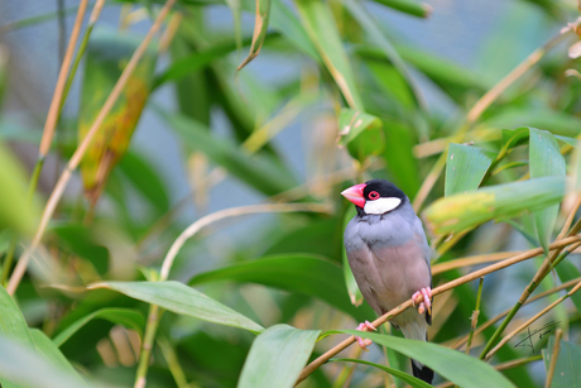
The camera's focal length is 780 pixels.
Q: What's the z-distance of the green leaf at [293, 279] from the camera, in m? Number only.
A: 0.426
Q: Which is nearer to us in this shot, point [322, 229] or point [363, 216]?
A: point [363, 216]
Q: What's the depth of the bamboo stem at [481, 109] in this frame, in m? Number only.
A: 0.481
